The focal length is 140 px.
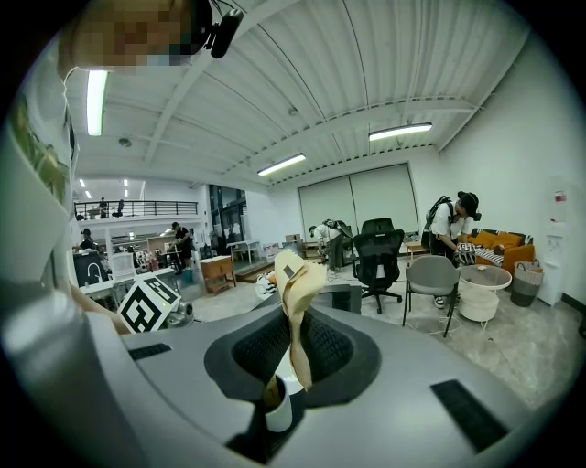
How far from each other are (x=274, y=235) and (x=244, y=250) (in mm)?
1309

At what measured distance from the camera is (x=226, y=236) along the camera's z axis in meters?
5.633

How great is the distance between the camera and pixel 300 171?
4.300 metres

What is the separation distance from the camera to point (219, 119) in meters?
1.607

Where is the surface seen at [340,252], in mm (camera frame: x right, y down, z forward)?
(1062, 361, 3282)

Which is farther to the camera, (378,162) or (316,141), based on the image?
(378,162)

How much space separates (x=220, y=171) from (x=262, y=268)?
303.9cm

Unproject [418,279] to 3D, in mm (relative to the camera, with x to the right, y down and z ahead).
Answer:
(1070, 362, 955)

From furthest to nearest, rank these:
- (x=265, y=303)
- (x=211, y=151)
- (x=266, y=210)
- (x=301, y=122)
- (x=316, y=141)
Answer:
(x=266, y=210) > (x=316, y=141) > (x=211, y=151) > (x=301, y=122) > (x=265, y=303)

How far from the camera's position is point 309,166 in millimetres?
4016

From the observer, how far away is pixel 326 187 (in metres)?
4.416

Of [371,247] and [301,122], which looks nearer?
[371,247]

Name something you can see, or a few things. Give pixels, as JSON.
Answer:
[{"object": "cup", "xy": [279, 416]}]

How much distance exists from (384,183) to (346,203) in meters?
1.309

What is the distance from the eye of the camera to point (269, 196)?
5.242 meters

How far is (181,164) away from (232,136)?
1454 mm

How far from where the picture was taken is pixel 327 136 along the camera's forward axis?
256.7 centimetres

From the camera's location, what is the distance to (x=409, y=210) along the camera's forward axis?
3351mm
